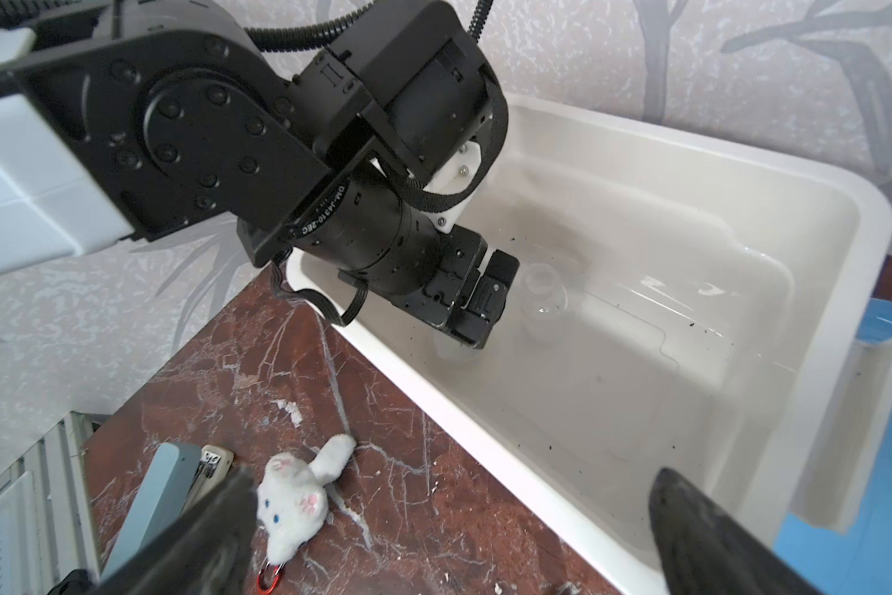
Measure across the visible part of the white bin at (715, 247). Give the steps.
Physical size ~ 23.6 cm
Edge pixels: (533, 511), (789, 157)
Apparent size = sqrt((789 - 533)**2 + (511 - 157)**2) = 437 px
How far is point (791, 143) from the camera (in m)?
0.38
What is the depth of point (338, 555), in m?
0.35
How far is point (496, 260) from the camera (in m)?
0.29
